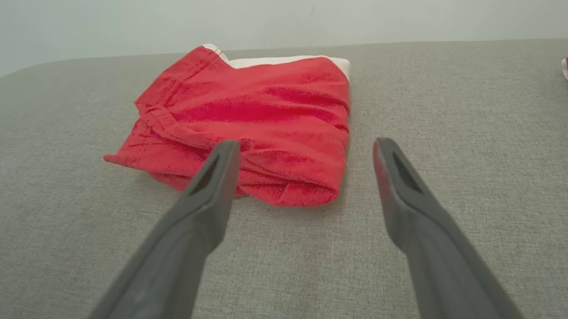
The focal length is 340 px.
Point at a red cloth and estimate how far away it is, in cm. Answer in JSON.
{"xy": [273, 106], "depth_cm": 24.3}
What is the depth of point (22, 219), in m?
0.24
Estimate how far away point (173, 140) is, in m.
0.22
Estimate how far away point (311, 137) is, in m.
0.22
